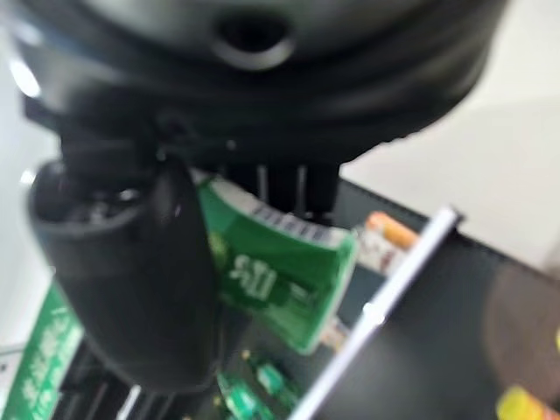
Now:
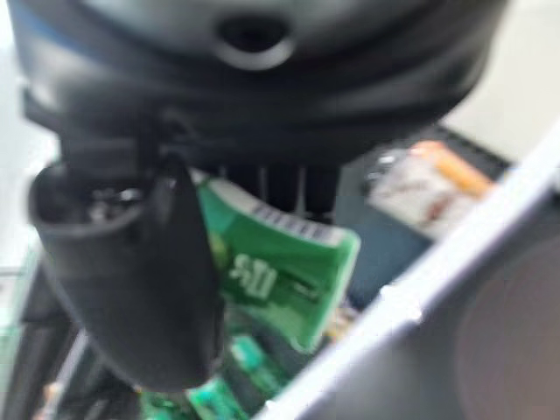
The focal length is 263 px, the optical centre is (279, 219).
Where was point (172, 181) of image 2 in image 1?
on the gripper
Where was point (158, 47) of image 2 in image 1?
on the gripper
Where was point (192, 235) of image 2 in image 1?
on the gripper
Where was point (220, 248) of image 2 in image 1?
moved
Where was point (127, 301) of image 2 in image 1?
on the gripper
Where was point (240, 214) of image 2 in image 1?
moved
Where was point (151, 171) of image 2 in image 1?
on the gripper
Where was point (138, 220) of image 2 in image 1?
on the gripper
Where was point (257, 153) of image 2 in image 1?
on the gripper
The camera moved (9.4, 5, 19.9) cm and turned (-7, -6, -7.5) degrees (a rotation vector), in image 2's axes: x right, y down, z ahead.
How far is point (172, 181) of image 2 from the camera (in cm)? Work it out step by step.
Match in image 1: it moves with the camera, so can't triangulate
Estimated depth: about 5.5 cm
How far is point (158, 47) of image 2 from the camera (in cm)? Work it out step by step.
Match in image 1: it moves with the camera, so can't triangulate
Estimated depth: about 4.5 cm
